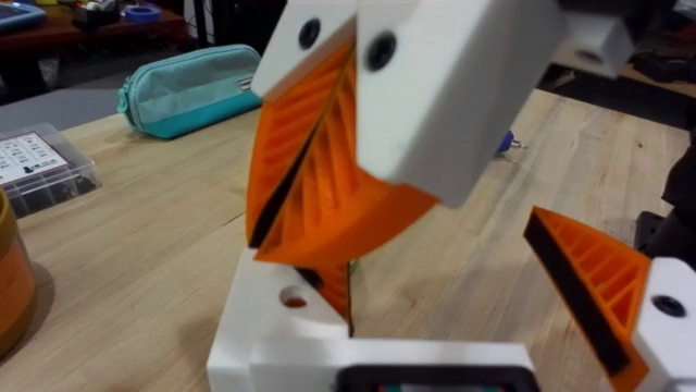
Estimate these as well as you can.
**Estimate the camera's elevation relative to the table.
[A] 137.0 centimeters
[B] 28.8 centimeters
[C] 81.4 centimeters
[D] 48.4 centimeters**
B

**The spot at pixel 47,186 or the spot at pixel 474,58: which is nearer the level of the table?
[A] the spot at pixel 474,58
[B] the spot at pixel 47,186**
B

